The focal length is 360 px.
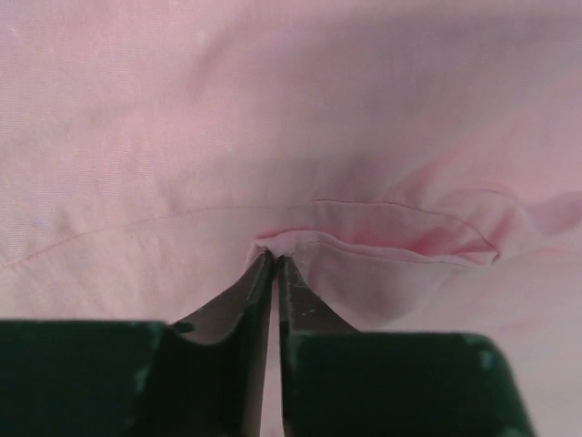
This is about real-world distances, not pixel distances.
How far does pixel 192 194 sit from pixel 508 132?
133mm

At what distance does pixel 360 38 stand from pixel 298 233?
0.078m

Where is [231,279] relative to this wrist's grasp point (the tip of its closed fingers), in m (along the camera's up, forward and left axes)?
(-0.008, 0.010, 0.020)

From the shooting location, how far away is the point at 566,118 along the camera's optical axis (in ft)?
0.480

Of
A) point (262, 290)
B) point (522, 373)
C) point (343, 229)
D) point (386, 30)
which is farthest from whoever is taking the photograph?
point (522, 373)

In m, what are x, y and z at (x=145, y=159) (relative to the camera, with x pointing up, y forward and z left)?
(0.024, 0.139, 0.057)

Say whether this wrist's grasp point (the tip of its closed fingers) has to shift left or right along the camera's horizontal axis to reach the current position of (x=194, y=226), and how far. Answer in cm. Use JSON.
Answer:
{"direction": "left", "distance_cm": 3.4}

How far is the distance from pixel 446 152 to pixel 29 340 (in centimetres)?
14.8

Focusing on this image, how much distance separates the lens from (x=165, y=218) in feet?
0.486

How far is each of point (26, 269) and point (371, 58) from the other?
165mm

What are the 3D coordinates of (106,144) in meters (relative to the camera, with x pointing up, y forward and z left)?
(0.029, 0.135, 0.070)

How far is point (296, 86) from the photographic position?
13.3cm

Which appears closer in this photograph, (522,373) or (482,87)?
(482,87)

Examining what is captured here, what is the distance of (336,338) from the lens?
3.3 cm

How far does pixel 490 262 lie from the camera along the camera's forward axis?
16.1 centimetres

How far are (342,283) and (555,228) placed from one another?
98 millimetres

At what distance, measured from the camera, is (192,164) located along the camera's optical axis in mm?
141

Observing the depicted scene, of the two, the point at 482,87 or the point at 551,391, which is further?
the point at 551,391

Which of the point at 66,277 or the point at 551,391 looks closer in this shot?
the point at 66,277

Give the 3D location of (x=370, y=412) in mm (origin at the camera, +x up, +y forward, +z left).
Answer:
(-16, 29, -7)

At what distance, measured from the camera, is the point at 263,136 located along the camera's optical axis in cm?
13.8

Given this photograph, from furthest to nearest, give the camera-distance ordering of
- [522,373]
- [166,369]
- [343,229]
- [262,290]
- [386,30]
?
[522,373] → [343,229] → [386,30] → [262,290] → [166,369]

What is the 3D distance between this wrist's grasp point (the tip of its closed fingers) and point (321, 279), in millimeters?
23

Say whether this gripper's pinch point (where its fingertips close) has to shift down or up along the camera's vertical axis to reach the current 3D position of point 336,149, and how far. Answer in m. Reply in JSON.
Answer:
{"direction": "up", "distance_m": 0.046}

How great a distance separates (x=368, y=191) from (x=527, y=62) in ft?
0.256

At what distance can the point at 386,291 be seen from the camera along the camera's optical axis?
162 mm

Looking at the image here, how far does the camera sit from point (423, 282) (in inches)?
6.38
